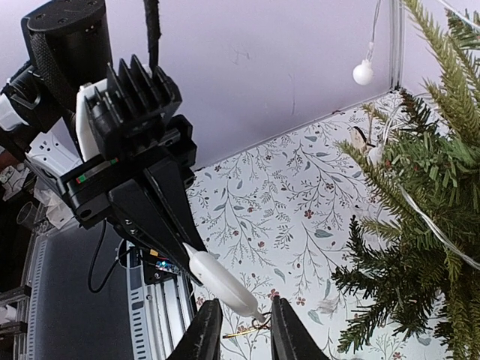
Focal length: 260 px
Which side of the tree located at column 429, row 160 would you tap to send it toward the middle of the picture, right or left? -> Right
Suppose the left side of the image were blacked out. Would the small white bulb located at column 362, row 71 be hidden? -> No
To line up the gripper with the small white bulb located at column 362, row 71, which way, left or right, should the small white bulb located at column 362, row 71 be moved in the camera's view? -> Left
